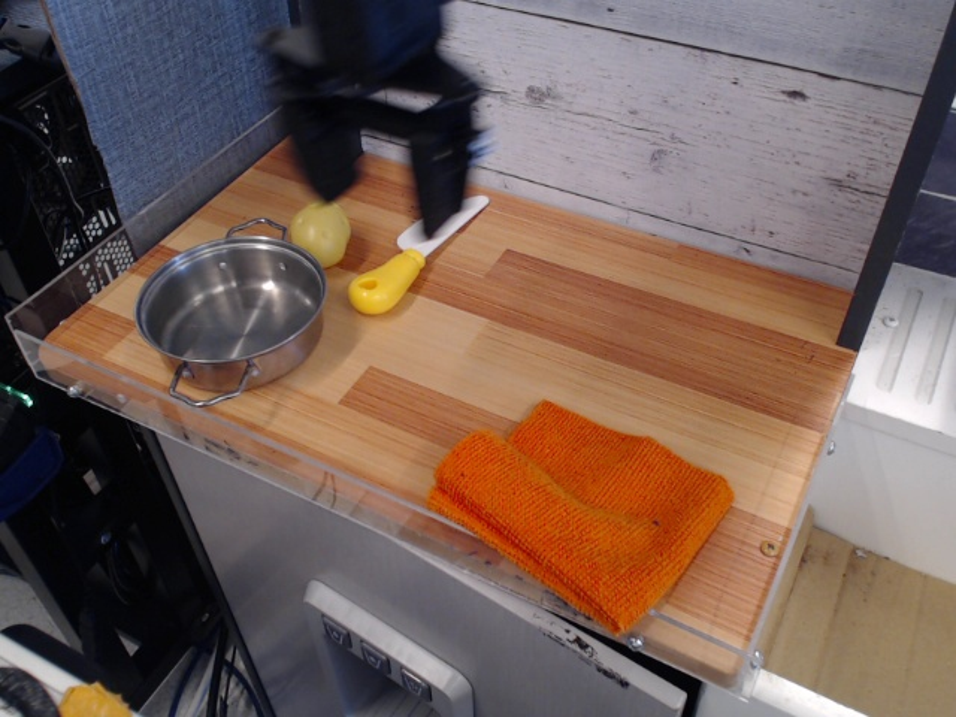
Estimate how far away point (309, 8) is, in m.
0.321
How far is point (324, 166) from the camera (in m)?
0.383
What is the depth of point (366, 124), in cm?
35.7
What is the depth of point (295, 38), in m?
0.358
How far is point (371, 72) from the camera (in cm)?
32.7
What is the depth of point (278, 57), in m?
0.363
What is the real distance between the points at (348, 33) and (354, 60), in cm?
1.0
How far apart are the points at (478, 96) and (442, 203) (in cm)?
4.8
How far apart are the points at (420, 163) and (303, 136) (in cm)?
5.9
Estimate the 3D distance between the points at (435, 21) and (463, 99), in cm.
4.8
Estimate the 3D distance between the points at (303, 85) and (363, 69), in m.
0.044
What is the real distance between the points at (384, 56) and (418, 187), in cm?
5.0
